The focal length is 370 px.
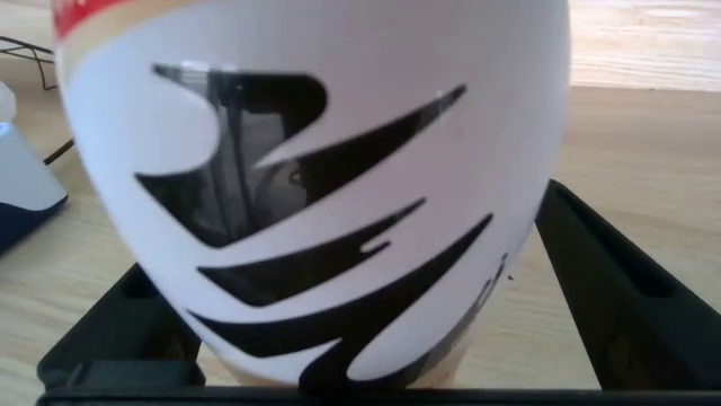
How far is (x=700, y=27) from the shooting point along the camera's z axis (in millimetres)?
344

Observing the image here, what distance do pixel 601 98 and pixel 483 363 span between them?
321mm

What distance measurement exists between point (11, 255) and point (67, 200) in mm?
57

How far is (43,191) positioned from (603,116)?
46.7cm

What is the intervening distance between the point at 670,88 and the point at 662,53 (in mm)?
36

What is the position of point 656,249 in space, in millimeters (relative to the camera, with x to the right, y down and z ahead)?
(175, 27, 218)

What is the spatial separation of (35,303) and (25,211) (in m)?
0.086

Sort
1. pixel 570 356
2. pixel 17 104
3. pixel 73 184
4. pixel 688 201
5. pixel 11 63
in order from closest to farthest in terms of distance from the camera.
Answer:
1. pixel 570 356
2. pixel 688 201
3. pixel 73 184
4. pixel 17 104
5. pixel 11 63

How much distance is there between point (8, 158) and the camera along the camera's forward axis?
0.247 metres

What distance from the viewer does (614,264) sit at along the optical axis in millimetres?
82

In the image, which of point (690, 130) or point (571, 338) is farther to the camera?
point (690, 130)

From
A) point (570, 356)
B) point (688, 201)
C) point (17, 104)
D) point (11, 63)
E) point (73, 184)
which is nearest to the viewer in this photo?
point (570, 356)

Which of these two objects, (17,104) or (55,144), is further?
(17,104)

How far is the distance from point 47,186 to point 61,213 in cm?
2.2

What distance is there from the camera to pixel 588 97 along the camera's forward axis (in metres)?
0.367

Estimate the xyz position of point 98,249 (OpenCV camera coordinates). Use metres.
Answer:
(-0.173, 0.030, 0.240)

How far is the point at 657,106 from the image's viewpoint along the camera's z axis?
34.4 cm

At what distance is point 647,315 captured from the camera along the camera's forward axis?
72 mm

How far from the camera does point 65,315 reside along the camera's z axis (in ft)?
0.662

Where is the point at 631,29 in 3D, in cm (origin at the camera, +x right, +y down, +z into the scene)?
(26.3, -17.0, 35.8)

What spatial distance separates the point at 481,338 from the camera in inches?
7.04

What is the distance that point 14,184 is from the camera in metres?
0.249

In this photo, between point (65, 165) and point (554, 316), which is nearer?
point (554, 316)
